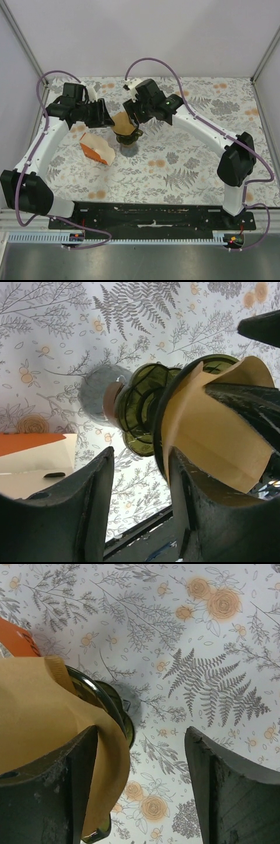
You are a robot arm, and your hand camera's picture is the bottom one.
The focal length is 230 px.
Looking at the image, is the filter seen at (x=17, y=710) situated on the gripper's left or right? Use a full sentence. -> Measured against the claw, the filter seen at (x=17, y=710) lies left.
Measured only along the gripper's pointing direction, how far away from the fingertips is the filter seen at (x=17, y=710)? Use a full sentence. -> The approach-axis offset between the TCP and the filter seen at (x=17, y=710) is 7 millimeters.
